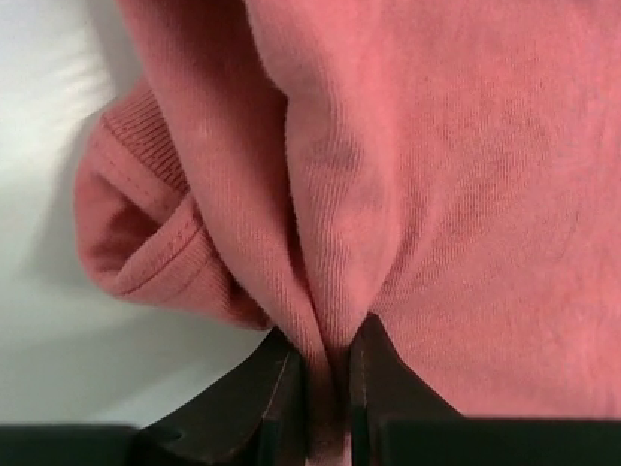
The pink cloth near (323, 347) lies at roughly 12.7 cm from the camera.
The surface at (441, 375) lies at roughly 16.8 cm from the camera.
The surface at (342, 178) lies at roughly 12.7 cm from the camera.
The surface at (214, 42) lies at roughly 12.8 cm from the camera.
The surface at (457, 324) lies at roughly 16.9 cm from the camera.
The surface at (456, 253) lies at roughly 16.0 cm from the camera.
